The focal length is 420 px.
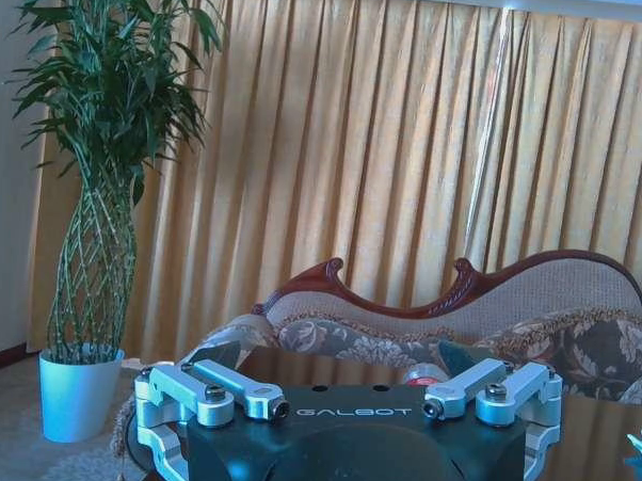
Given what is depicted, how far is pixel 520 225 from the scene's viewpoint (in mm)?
2390

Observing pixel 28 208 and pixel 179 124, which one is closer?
pixel 179 124

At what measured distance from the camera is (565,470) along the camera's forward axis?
44.0 centimetres

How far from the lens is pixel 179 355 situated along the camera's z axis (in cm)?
242.8

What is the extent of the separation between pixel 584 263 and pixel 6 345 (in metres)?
3.052

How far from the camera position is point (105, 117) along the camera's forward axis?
1.675 metres

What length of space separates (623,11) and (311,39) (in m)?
1.655

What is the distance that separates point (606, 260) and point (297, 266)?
151.6 cm

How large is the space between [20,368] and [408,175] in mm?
2459

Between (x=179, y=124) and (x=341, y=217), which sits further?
(x=341, y=217)

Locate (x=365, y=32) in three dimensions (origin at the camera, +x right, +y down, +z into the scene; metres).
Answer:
(0.248, -1.165, 2.378)

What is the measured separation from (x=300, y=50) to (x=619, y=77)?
1774 millimetres

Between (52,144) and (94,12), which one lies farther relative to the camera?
(52,144)

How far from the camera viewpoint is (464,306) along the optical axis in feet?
6.049

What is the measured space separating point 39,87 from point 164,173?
0.856 m

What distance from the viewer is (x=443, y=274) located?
236.1 centimetres

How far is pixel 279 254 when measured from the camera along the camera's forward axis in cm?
244.8

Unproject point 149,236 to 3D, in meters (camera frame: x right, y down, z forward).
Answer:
(-1.005, -0.024, 2.459)

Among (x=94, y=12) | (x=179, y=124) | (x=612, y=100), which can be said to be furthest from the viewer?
(x=612, y=100)

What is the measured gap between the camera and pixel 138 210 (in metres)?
2.420

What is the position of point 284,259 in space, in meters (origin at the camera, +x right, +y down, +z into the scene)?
(-0.215, 0.114, 2.449)

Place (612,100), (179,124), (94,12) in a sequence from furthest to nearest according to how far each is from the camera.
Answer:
1. (612,100)
2. (179,124)
3. (94,12)

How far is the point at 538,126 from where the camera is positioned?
7.747 ft
